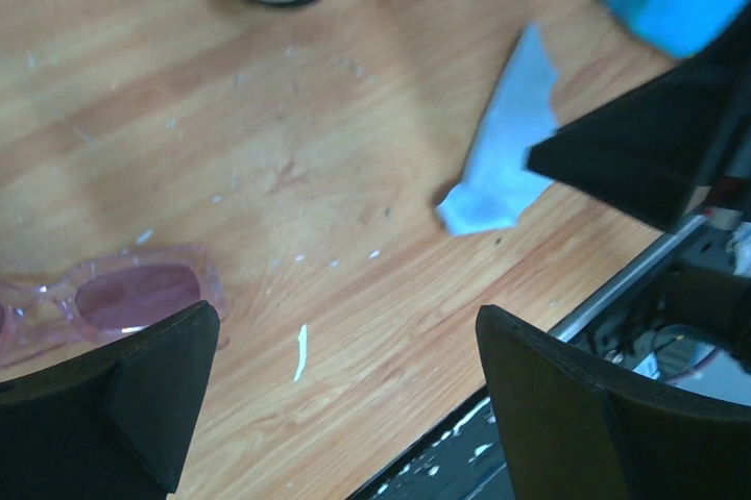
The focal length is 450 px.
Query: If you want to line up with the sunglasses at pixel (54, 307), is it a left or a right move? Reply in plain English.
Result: Compared with the jaws, the sunglasses at pixel (54, 307) are off to the left.
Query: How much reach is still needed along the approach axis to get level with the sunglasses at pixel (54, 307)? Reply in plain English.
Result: The forward distance from the fingertips along the tool axis to the sunglasses at pixel (54, 307) is 27 mm.
